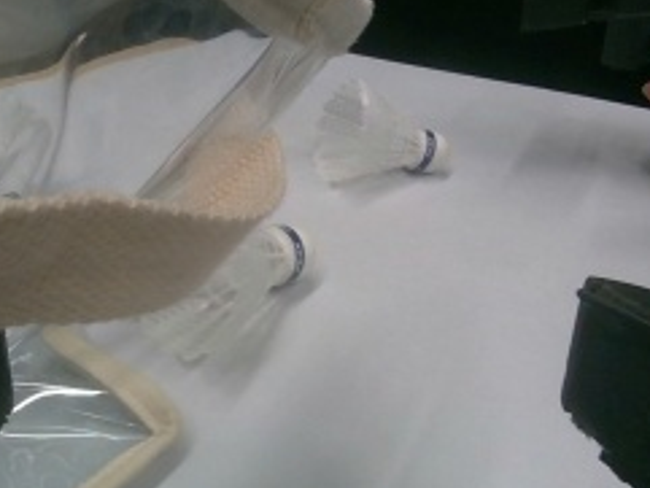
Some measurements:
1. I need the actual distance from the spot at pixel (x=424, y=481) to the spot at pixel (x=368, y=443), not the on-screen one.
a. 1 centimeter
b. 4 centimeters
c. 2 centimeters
c
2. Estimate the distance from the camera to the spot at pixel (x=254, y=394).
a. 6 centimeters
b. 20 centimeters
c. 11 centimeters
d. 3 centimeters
b
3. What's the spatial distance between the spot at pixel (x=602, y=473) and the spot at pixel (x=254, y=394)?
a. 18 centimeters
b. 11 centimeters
b
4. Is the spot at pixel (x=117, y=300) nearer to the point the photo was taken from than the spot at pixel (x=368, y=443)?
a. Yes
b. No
a
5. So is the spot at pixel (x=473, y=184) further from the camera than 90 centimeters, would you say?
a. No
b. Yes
a
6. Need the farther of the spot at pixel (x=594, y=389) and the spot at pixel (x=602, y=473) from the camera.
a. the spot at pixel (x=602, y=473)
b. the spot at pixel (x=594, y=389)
a
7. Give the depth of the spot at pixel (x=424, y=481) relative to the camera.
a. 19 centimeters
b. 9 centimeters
a
